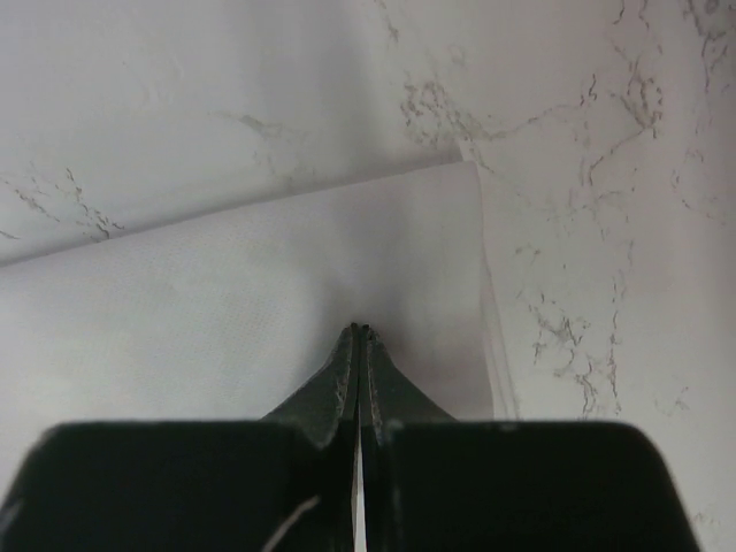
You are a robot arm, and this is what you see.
**i need the depth for the cloth @ <361, 259>**
The camera is separated from the cloth @ <361, 259> by 5.7 inches.

**i need the depth for the spot at pixel <386, 267>**
The camera is separated from the spot at pixel <386, 267> by 5.7 inches.

**i need the depth for the spot at pixel <598, 55>**
The camera is separated from the spot at pixel <598, 55> by 5.3 inches.

**i need the depth for the spot at pixel <485, 457>**
The camera is separated from the spot at pixel <485, 457> by 1.3 inches.

**i need the depth for the spot at pixel <159, 160>**
The camera is separated from the spot at pixel <159, 160> by 5.4 inches.

**i need the depth for the spot at pixel <150, 114>**
The camera is separated from the spot at pixel <150, 114> by 5.3 inches.

**Report the depth value at the spot at pixel <117, 234>.**
In this image, the depth of the spot at pixel <117, 234> is roughly 5.6 inches.

**What's the range from the camera to the spot at pixel <40, 154>?**
Relative to the camera, the spot at pixel <40, 154> sits at a depth of 5.3 inches.

